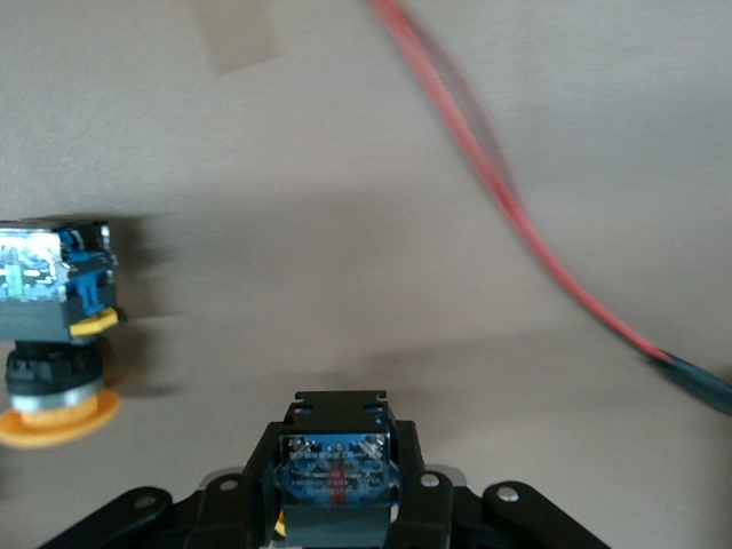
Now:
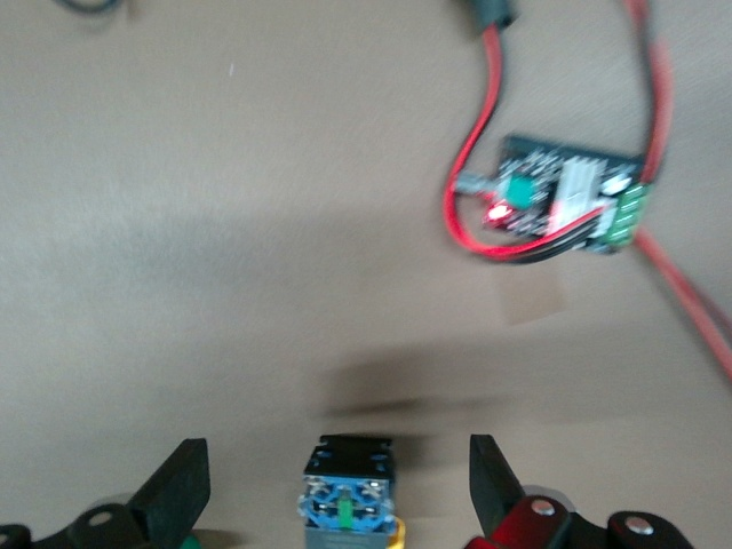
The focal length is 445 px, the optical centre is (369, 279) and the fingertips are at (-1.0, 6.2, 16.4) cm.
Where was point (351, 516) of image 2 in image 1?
[22, 283]
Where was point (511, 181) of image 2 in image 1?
out of view
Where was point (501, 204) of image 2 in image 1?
out of view
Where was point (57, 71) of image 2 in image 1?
out of view
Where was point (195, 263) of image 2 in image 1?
out of view
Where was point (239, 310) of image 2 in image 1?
out of view
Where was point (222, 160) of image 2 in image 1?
out of view
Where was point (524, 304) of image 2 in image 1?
[233, 47]
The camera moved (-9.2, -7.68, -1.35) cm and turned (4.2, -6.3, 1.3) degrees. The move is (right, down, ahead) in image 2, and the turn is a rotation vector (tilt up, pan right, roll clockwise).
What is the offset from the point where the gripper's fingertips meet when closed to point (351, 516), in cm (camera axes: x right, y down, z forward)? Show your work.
In image 1: (22, 283)
Lens distortion: small
Corrected for the turn = (22, 283) rotated by (-4.2, 6.3, -1.3) degrees = (94, 321)
Shift in x = 94 - 351 = -257 px
Pixels from centre = 94 - 369 = -275 px
Depth = (focal length × move right - pixels from centre × move ahead) / shift = (445 × (-9.2) - (-275) × (-1.35)) / (-257) = (-4094 - 371.25) / (-257) = -4465.25 / (-257) = 17.4 cm
Right of the camera = (x - centre x) × depth / focal length = (351 - 369) × 17.4 / 445 = -0.7 cm
Down from the camera = (y - centre y) × depth / focal length = (516 - 279) × 17.4 / 445 = 9.3 cm
Offset = (right, down, depth) - fingertips = (-0.7, 9.3, 17.4) - (-1.0, 6.2, 16.4) = (0.3, 3.1, 1.0) cm
Between the fingers? no
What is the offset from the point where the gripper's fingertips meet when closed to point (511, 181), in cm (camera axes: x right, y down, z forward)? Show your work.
In image 1: out of view, so can't triangulate
Depth by eye ≈ 15.3 cm
Right of the camera = (x - centre x) × depth / focal length = (511 - 369) × 15.3 / 445 = 4.9 cm
Down from the camera = (y - centre y) × depth / focal length = (181 - 279) × 15.3 / 445 = -3.4 cm
Offset = (right, down, depth) - fingertips = (4.9, -3.4, 15.3) - (-1.0, 6.2, 16.4) = (5.9, -9.6, -1.1) cm
Between the fingers? no
